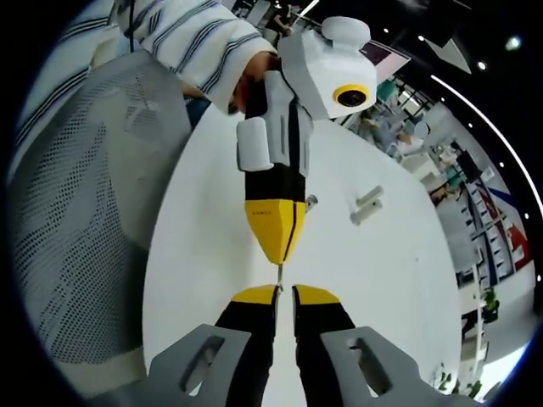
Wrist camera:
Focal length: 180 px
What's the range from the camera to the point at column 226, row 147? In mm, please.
~278 millimeters
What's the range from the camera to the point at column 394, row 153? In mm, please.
~1913 millimeters
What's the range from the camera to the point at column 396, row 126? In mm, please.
~2404 millimeters
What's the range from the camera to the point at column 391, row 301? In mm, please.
~265 millimeters
